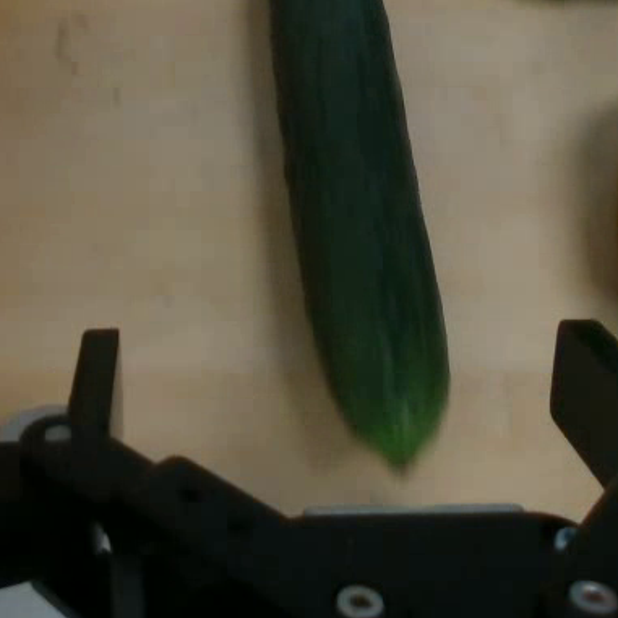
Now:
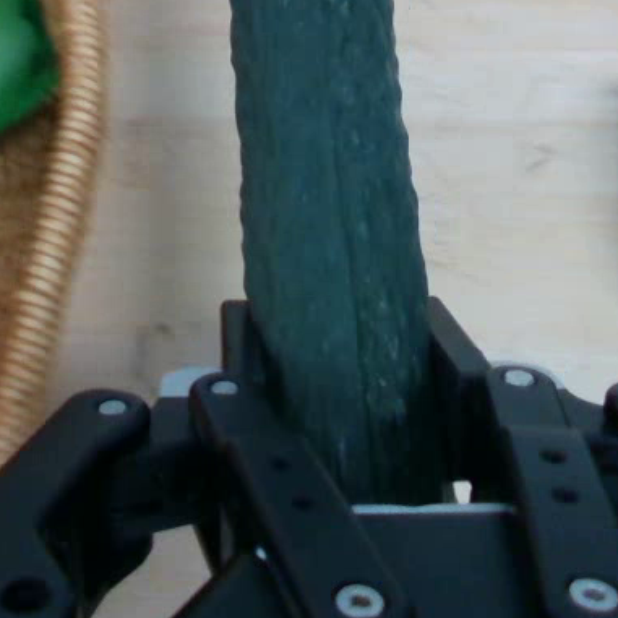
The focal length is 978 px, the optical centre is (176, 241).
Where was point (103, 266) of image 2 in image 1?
out of view
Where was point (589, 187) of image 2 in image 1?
out of view
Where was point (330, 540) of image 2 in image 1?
on the gripper
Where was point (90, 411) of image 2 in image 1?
on the gripper
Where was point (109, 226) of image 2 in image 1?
out of view
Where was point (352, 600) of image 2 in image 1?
on the gripper
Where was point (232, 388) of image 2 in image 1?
on the gripper
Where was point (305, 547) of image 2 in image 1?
on the gripper
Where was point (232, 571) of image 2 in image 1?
on the gripper
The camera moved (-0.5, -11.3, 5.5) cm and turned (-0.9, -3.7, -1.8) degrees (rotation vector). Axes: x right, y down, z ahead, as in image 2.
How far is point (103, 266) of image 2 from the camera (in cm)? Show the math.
Match in image 1: out of view, so can't triangulate
Depth: about 31.0 cm
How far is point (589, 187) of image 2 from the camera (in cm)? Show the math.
Match in image 1: out of view, so can't triangulate
Depth: about 30.5 cm
